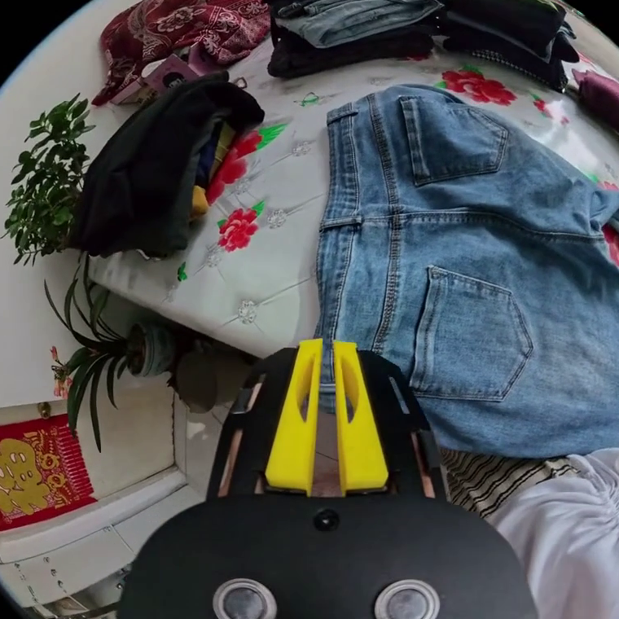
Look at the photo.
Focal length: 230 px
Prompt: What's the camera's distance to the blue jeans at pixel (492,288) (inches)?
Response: 6.9 inches

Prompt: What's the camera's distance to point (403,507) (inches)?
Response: 1.6 inches

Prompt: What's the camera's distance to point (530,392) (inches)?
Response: 5.9 inches

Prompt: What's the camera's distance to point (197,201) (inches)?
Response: 12.9 inches

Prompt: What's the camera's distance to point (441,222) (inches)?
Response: 7.7 inches

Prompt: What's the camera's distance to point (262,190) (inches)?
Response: 13.1 inches

